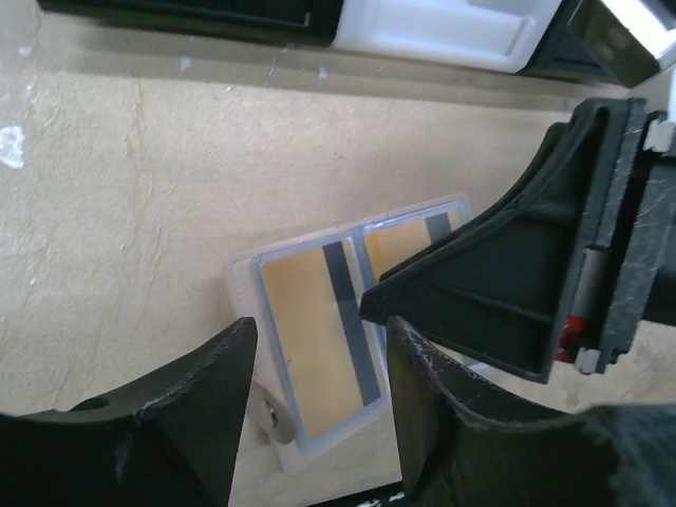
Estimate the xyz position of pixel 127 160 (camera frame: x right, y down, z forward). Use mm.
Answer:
(-99, -44, 186)

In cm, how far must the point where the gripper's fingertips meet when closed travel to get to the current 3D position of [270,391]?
6.7

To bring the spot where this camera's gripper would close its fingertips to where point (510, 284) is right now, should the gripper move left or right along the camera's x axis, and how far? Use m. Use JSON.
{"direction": "right", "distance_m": 0.073}

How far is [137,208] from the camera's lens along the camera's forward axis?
0.614 ft

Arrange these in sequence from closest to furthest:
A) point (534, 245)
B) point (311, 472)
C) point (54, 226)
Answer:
point (534, 245)
point (54, 226)
point (311, 472)

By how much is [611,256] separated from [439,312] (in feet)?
0.216

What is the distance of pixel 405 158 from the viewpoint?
24.3 cm

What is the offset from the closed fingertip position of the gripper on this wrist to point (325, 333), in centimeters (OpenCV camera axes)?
(-0.1, 1.3, 5.9)

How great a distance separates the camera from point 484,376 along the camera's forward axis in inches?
10.21

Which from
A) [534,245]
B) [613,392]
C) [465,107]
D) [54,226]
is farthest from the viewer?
[613,392]

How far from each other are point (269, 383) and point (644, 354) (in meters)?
0.298

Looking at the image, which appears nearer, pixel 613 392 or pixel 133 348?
pixel 133 348

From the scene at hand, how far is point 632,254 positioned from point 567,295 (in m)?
0.024

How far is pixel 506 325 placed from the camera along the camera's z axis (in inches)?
6.35

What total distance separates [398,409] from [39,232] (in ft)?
0.537

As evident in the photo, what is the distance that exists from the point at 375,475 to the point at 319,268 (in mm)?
121

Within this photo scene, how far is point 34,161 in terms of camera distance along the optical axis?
173 millimetres

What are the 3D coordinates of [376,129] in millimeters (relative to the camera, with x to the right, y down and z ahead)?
(19, -74, 236)

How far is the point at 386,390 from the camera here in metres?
0.220

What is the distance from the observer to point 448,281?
169mm

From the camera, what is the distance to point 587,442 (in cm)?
3.6

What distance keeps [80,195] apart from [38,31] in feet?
0.238

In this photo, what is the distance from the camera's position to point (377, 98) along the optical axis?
0.779 ft

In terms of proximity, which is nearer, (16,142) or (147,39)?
(16,142)

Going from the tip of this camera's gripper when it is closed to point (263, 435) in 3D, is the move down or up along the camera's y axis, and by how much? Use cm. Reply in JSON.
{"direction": "down", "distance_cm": 6.4}

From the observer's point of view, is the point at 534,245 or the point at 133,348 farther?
the point at 133,348

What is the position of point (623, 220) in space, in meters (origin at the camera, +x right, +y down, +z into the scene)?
(0.099, -0.013, 0.144)
